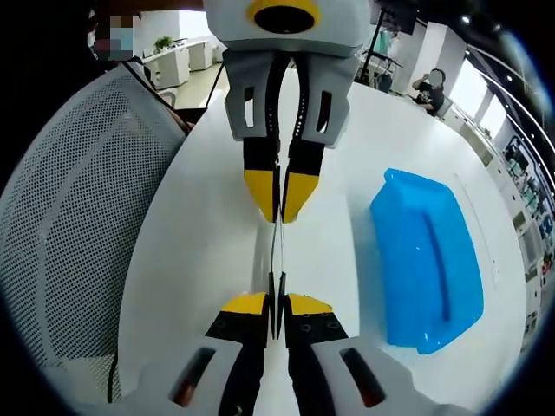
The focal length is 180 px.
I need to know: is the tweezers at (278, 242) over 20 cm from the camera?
No
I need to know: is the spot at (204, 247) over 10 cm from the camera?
Yes
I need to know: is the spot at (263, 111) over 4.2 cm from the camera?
Yes
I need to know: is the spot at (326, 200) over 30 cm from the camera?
No
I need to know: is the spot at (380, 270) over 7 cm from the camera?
Yes
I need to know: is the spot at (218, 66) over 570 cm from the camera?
No
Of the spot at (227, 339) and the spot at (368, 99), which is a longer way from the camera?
The spot at (368, 99)
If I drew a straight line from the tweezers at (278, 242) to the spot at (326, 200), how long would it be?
7.0 cm
